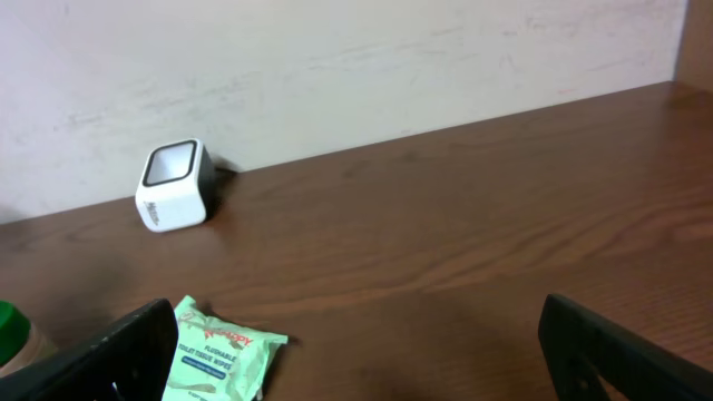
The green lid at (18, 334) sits 12.6 inches from the gripper's fingertips.
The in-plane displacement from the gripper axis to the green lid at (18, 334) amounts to 10.1 inches left and 5.4 inches down.
